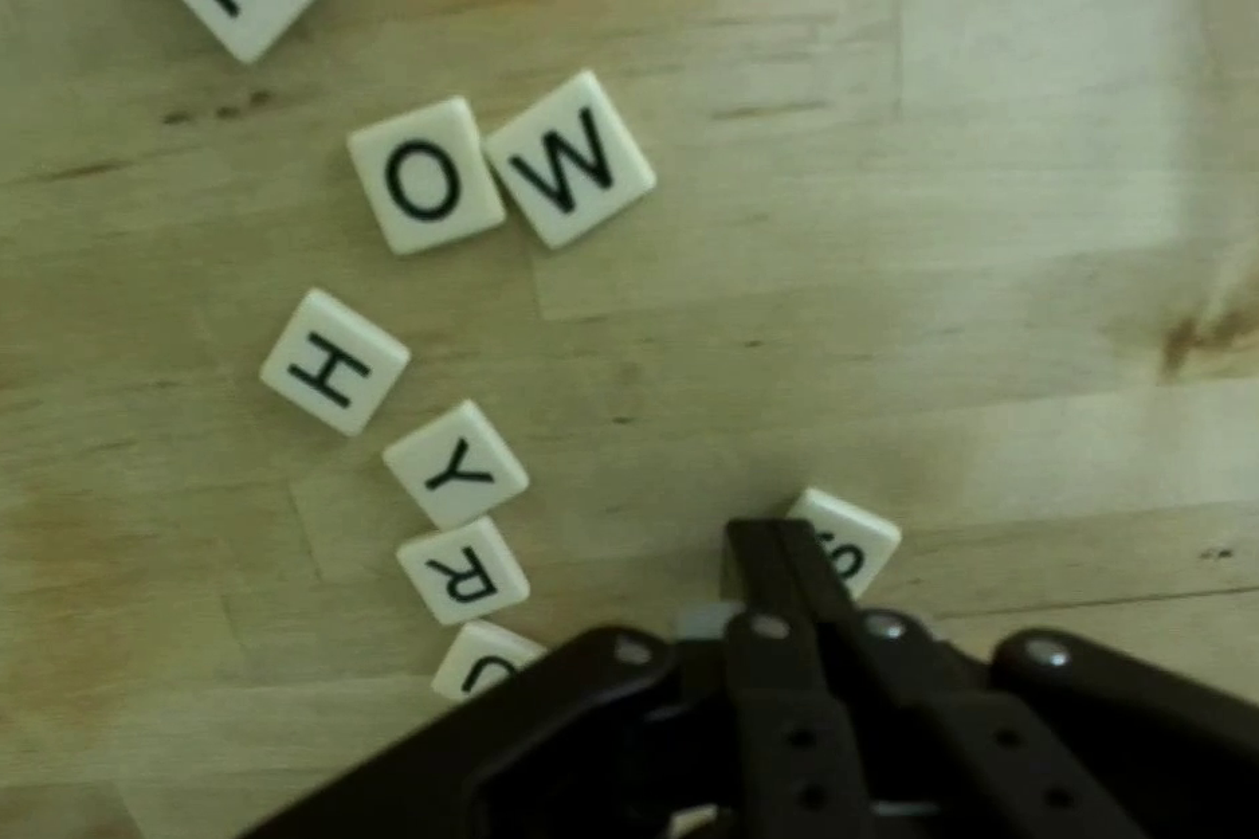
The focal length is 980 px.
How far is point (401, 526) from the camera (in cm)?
18.1
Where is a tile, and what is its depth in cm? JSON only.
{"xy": [563, 152], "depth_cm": 14.1}
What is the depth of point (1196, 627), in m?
0.179
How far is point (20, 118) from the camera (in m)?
0.149
